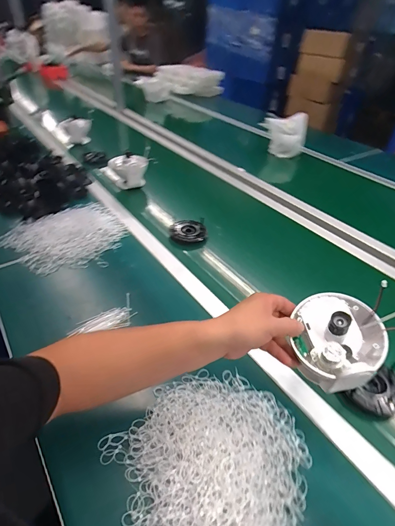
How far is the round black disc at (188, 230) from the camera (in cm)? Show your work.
Opposite edges: (168, 232), (207, 232)
True size: about 10.6 cm
Apparent size = 207 - 168 = 39 px
Focal length: about 310 px
Depth = focal length * true size / apparent size = 310 * 10.6 / 39 = 84.3 cm
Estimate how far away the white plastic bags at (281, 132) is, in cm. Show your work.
Opposite edges: (260, 124), (308, 124)
True size: about 20.4 cm
Apparent size = 308 - 260 = 48 px
Depth = focal length * true size / apparent size = 310 * 20.4 / 48 = 131.8 cm
